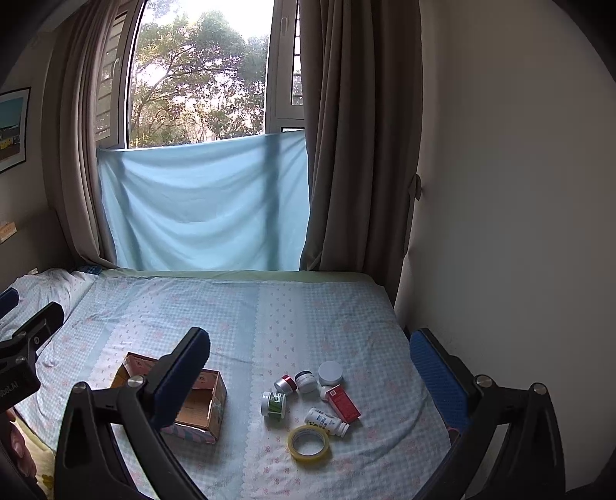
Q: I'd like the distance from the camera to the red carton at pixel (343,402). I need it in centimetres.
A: 51.5cm or so.
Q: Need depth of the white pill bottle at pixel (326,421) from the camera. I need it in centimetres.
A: 47.4cm from the camera.
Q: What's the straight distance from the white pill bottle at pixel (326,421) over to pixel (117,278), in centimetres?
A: About 120.0cm apart.
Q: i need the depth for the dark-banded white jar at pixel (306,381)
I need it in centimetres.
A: About 57.3cm from the camera.
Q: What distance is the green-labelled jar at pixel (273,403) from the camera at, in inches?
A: The camera is 19.7in from the green-labelled jar at pixel (273,403).
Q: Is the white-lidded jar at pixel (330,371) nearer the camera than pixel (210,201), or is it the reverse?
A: The white-lidded jar at pixel (330,371) is nearer the lens.
